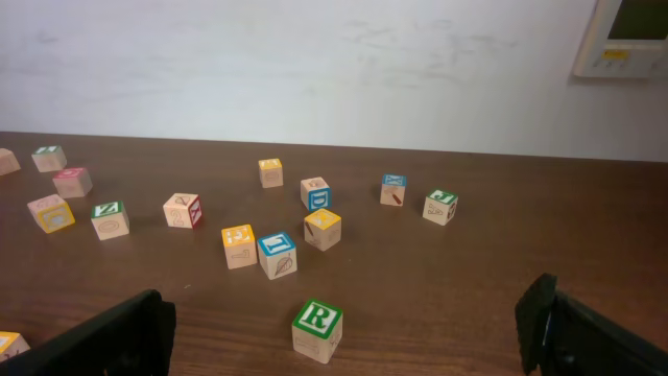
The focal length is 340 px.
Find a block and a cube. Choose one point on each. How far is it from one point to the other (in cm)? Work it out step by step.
Block: pixel (318, 322), depth ≈ 25.7 cm
Cube: pixel (49, 209), depth ≈ 38.8 cm
Gap across the image ≈ 32.5 cm
Depth gap = 38.8 - 25.7 = 13.1 cm
Distance = √(gap across the image² + depth gap²) = √(32.5² + 13.1²) = 35.0 cm
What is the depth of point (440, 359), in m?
0.26
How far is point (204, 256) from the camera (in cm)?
36.3
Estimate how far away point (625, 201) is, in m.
0.48
